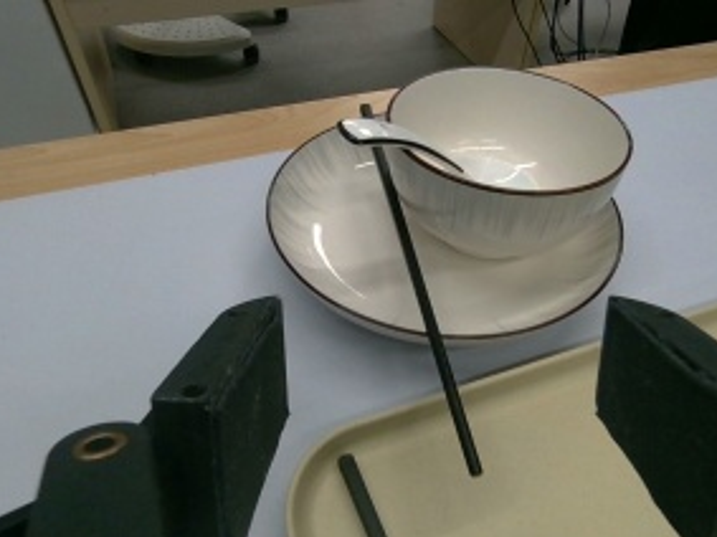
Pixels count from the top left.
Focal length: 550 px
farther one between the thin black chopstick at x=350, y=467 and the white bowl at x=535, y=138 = white bowl
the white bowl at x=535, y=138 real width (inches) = 4.3
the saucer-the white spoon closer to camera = white spoon
